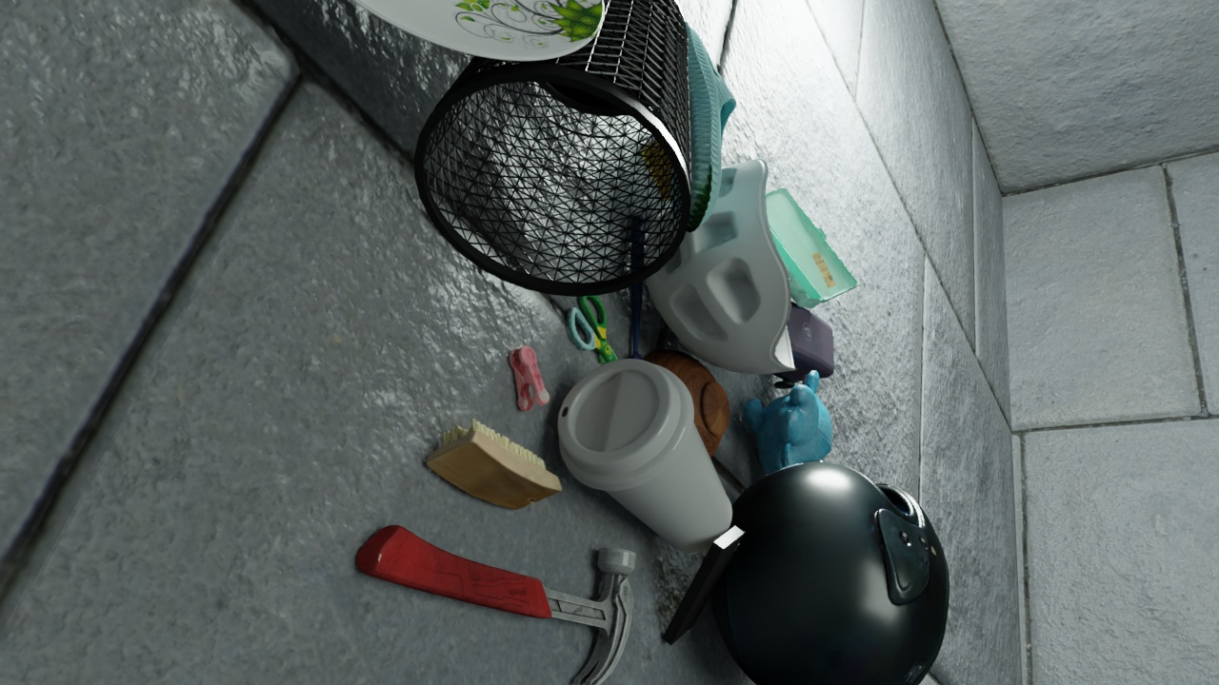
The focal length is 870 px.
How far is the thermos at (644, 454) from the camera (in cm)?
85.9
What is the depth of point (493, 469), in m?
0.692
